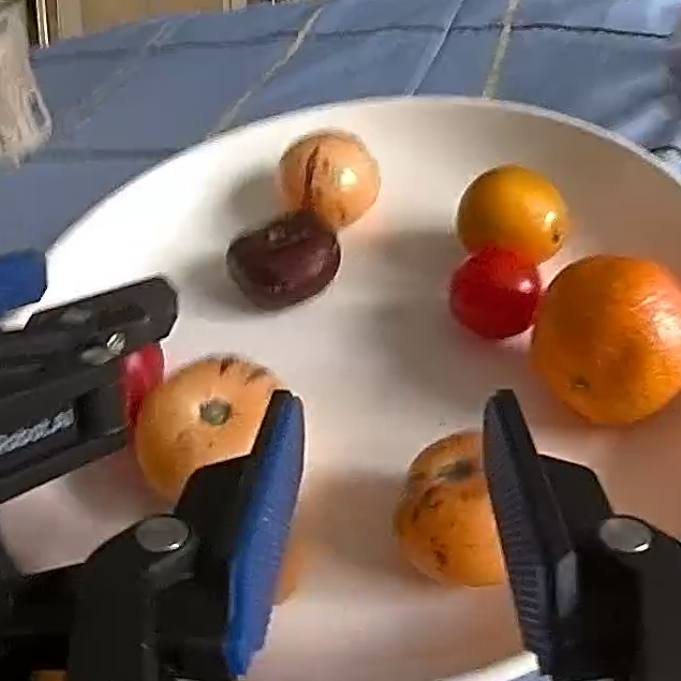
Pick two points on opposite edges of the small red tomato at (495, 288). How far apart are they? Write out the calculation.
Physical size: about 2.9 cm
Endpoints: (481, 336), (507, 250)
Size in pixels = sqrt((507 - 481)^2 + (336 - 250)^2) = 90 px
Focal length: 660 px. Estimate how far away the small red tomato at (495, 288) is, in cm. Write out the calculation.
Distance = focal length * physical size / size in pixels = 660 * 2.9 / 90 = 21.3 cm
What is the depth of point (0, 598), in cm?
6.2
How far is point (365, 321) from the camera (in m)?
0.236
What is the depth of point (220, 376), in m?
0.176
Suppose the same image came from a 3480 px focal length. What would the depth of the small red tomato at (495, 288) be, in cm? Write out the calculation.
Distance = focal length * physical size / size in pixels = 3480 * 2.9 / 90 = 112.1 cm
